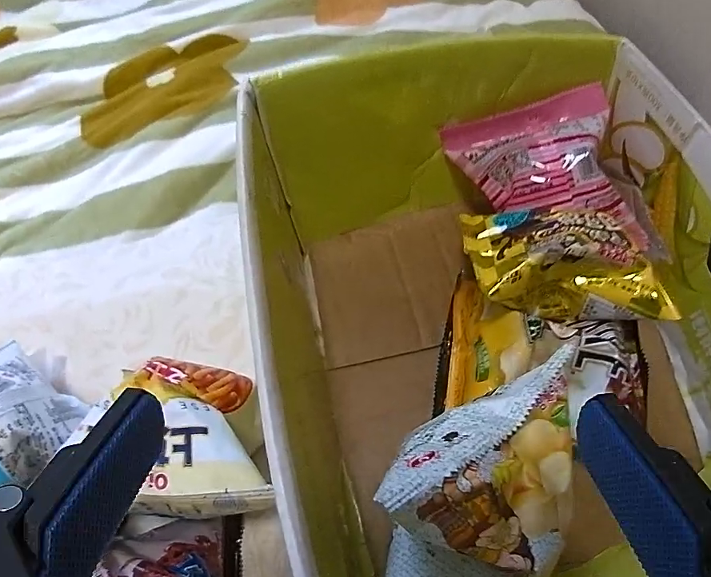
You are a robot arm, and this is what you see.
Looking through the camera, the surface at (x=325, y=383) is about 28.0 centimeters away.
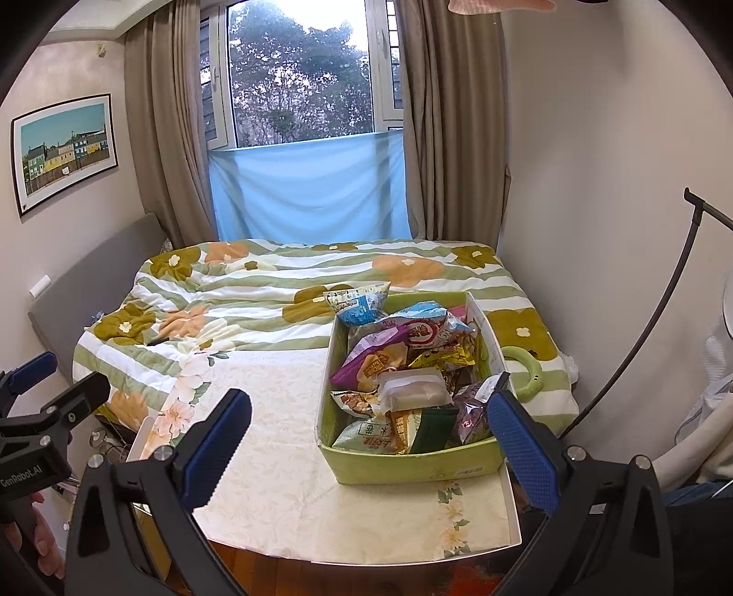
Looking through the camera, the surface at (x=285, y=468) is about 38.6 centimeters away.
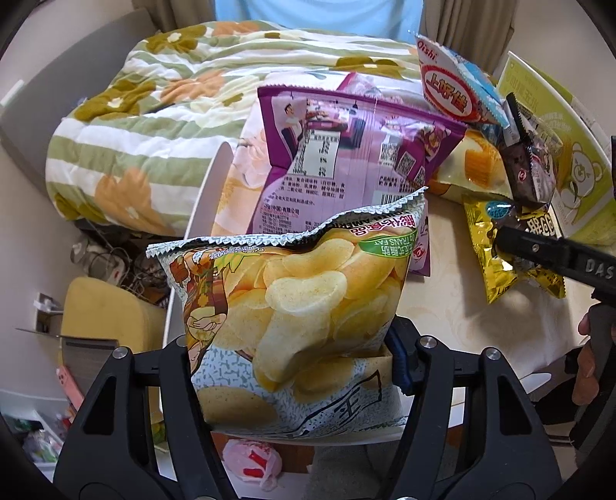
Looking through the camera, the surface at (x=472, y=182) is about 14.9 centimeters away.
